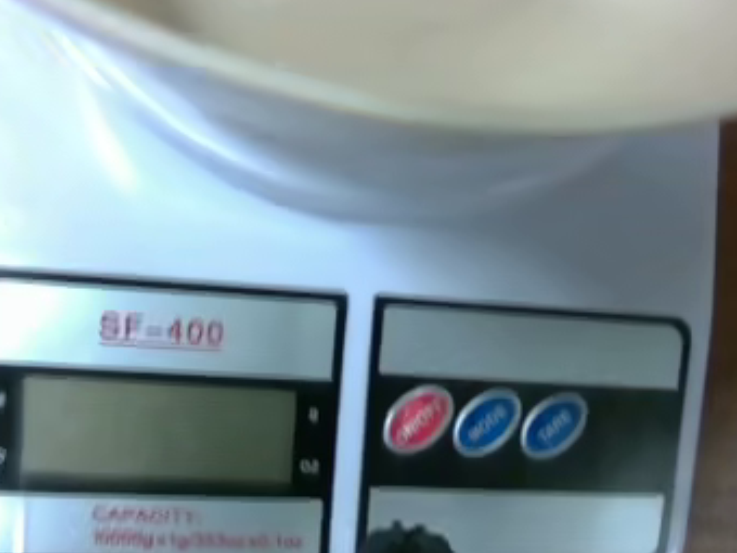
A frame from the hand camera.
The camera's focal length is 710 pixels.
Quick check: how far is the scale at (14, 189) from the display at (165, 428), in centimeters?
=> 5.2
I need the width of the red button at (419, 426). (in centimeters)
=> 1.1
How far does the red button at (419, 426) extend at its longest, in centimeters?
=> 1.6
